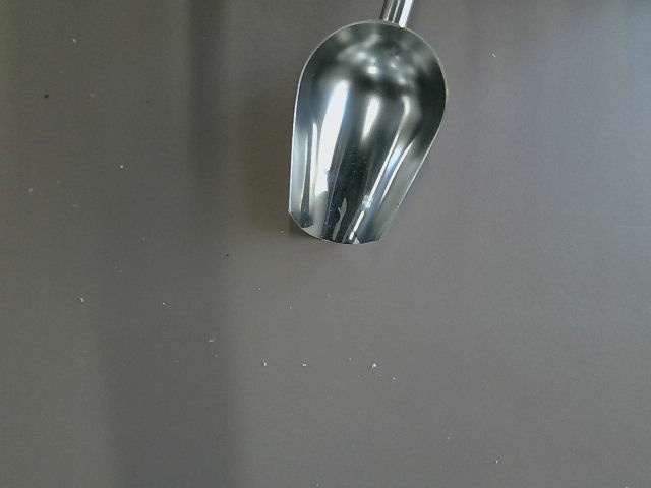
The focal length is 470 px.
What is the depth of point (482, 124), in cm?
34.7
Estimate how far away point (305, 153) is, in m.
0.312
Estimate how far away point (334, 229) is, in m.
0.330
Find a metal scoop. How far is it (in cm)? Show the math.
Position in the image: (371, 96)
Endpoints: (295, 107), (437, 132)
Span in pixels = √((437 - 295)² + (132 - 107)²) = 144 px
Real span ≈ 9.4 cm
Depth = focal length × real span / span in pixels = 470 × 9.4 / 144 = 30.7 cm
